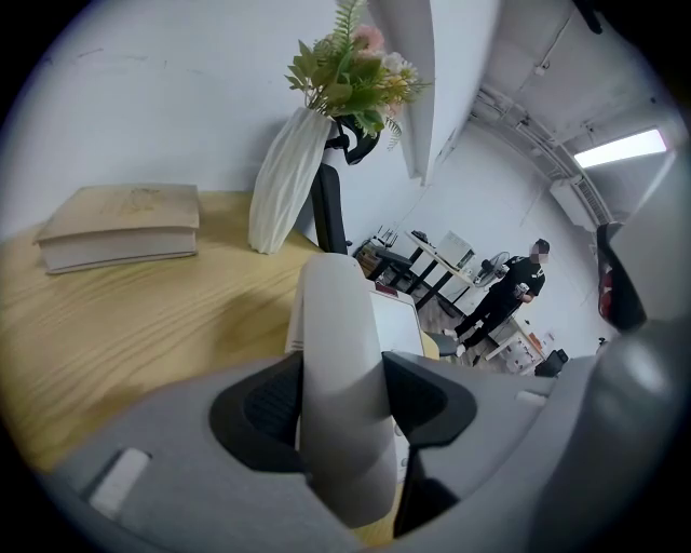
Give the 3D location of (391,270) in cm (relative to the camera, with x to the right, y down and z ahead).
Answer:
(81.7, -6.2, 290.8)

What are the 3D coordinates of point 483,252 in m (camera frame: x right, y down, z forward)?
(2.712, -0.433, 2.666)

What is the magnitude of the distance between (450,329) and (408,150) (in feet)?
8.480

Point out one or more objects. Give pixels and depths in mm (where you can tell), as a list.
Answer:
- handset (339,323): 108 mm
- person (507,291)

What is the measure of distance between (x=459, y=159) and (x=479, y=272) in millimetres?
2242

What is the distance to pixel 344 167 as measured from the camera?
73.7 centimetres

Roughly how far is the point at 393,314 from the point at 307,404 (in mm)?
136

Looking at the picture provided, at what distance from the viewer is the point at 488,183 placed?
2.318 meters

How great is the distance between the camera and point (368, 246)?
2.163 metres

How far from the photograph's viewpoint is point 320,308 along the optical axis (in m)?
0.114

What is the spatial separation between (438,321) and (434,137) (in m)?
2.399

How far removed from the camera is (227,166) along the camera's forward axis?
1.001 feet

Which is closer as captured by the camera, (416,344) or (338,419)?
(338,419)

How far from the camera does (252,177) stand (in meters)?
0.387

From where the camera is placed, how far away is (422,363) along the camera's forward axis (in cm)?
8.2

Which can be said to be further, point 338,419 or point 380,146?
point 380,146

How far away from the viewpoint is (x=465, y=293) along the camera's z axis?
9.299ft
